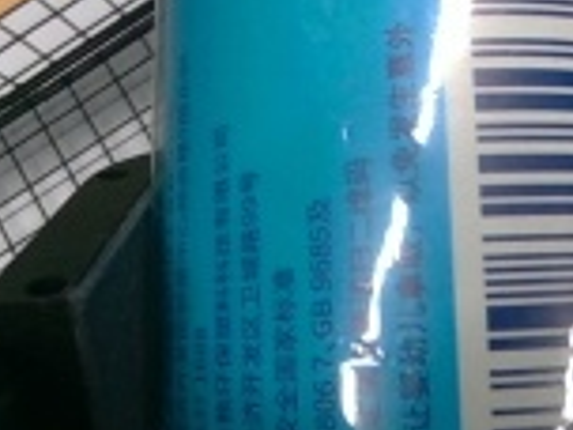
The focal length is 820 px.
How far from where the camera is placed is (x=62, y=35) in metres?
0.248

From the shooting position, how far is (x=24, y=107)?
24.9cm

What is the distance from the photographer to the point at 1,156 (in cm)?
24.7

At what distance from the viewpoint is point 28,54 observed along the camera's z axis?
0.251 metres

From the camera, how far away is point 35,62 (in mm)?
248
